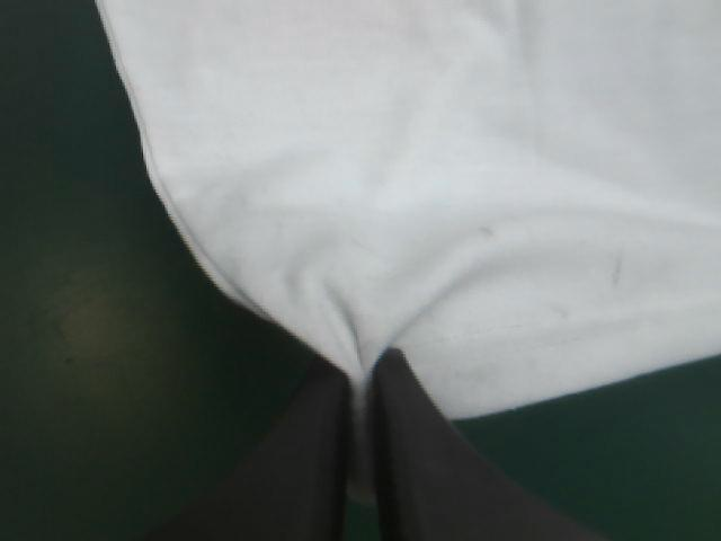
What's the depth of point (96, 169) in this frame?
18.2cm.

point (51, 343) further from lens than point (322, 475)
Write 1 for yes and 0 for no.
1

Report the depth value at point (97, 211).
18.4cm.

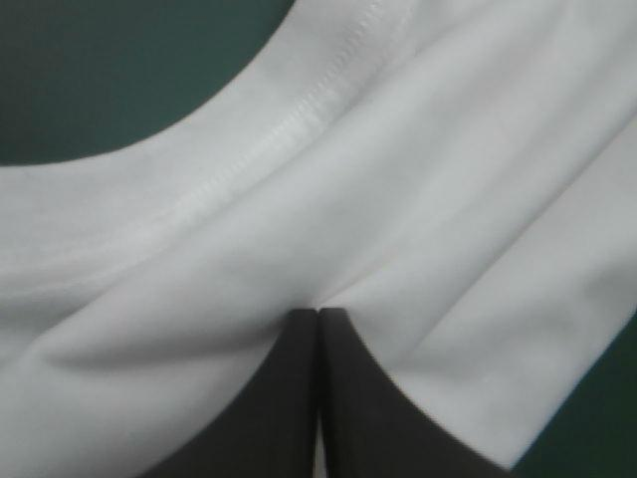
What's the depth of point (401, 410) in this frame?
7.5cm.

point (222, 417) further from lens than point (433, 60)
Write 1 for yes and 0 for no.
0

Report the depth value at point (60, 37).
11.4cm.

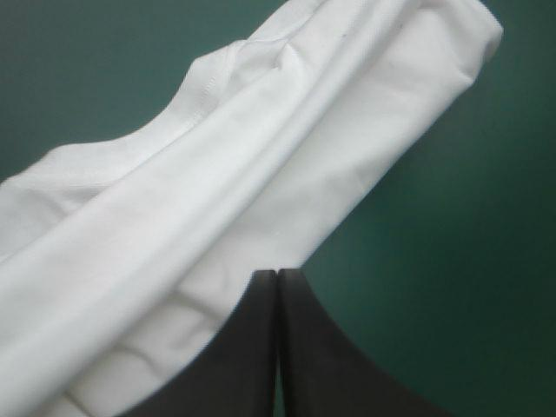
What's the depth of point (184, 219) in this frame?
24.8cm.

point (81, 373) further from lens than point (35, 57)
Write 1 for yes and 0 for no.
0

Report the depth value at point (370, 323).
27.9cm.

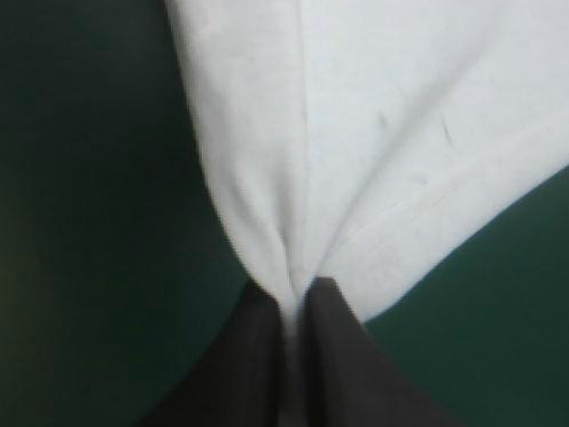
What's the depth of point (192, 383) in this frame?
8.0cm.

point (371, 380) further from lens than point (312, 395)
Write 1 for yes and 0 for no.
0

Report the depth value at point (288, 377).
11.3cm.

